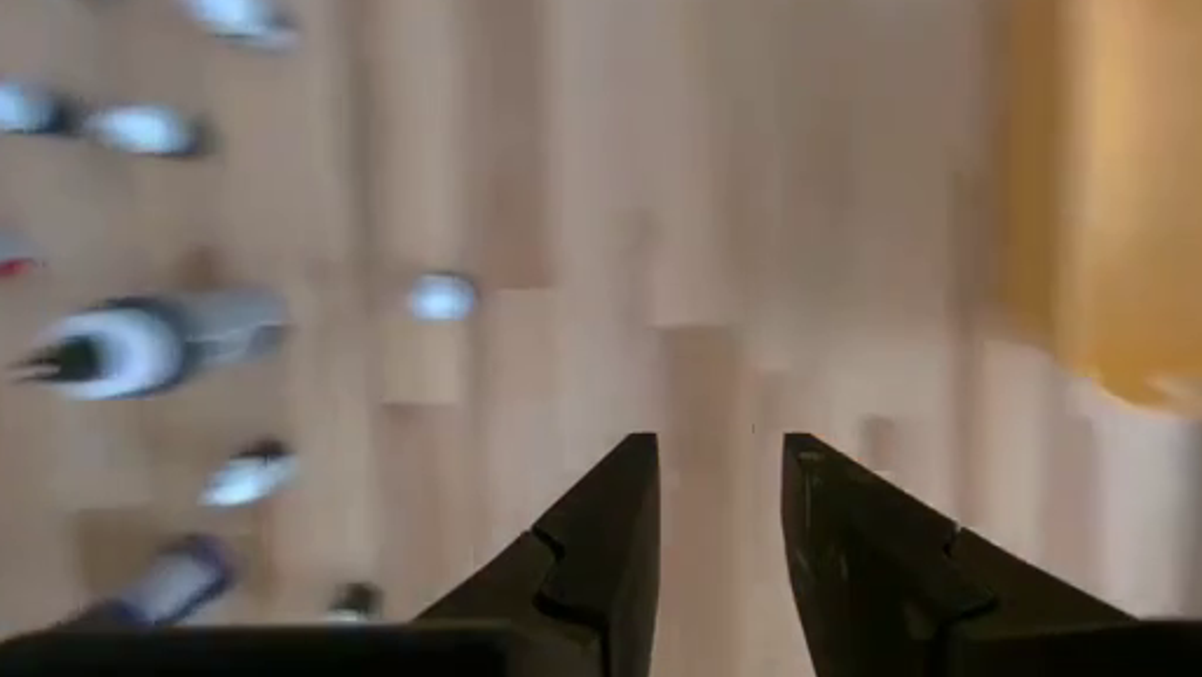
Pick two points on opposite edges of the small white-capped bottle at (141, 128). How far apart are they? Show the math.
True span ~ 4.8 cm
Edges: (85, 124), (201, 134)
Span in pixels = sqrt((201 - 85)**2 + (134 - 124)**2) = 116 px
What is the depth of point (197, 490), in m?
0.336
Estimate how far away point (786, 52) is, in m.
0.327
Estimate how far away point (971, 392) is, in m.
0.351
